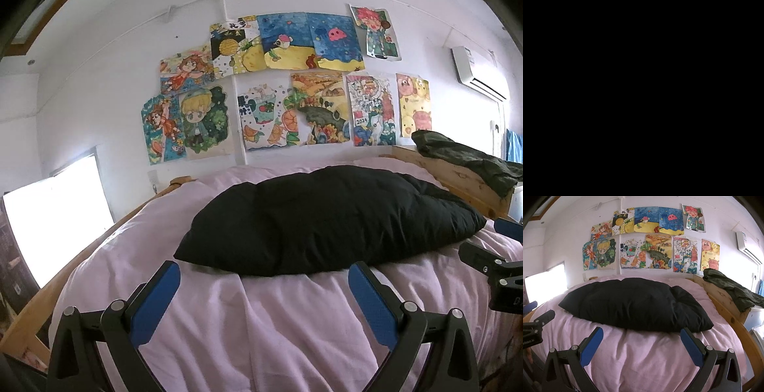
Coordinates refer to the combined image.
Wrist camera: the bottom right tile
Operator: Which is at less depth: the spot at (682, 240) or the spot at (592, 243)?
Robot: The spot at (682, 240).
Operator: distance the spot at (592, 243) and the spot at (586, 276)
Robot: 17.5 inches.
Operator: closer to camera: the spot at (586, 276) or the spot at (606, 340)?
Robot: The spot at (606, 340).
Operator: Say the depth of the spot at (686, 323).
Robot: 7.6 inches.
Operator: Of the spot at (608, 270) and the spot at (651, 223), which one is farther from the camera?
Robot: The spot at (608, 270).
